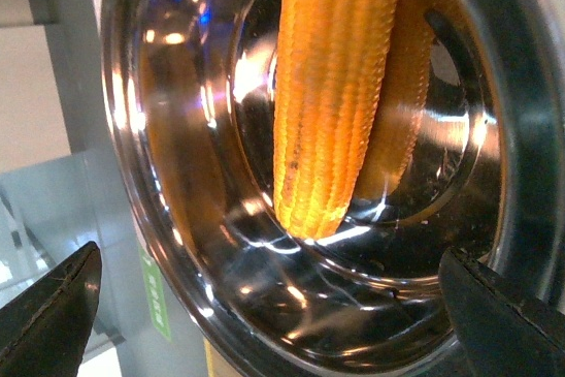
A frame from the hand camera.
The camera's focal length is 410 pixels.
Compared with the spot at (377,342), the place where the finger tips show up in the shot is higher.
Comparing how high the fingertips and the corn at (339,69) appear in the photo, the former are lower.
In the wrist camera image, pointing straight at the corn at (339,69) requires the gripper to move up.
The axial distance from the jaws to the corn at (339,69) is 3.5 inches.
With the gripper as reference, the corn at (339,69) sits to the right.
